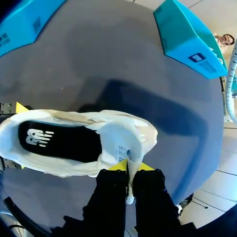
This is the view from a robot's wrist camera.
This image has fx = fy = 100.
Operator: Please report the distance between the lens and the surface at (57,78). Report lengths in inches. Tell me briefly.
Robot: The surface at (57,78) appears at a camera distance of 7.3in.
Operator: If I'm looking through this camera, how far away is the surface at (122,76) (inches)? Tell me briefly.
Robot: The camera is separated from the surface at (122,76) by 9.1in.
Operator: Quick one: depth of the surface at (150,91) (inches)? Tell me briefly.
Robot: The depth of the surface at (150,91) is 10.0in.
Operator: ok so the surface at (50,124) and the surface at (109,51), which one is further away from the camera in this shot
Answer in a sentence.
Robot: When the surface at (50,124) and the surface at (109,51) are compared by camera distance, the farther is the surface at (109,51).
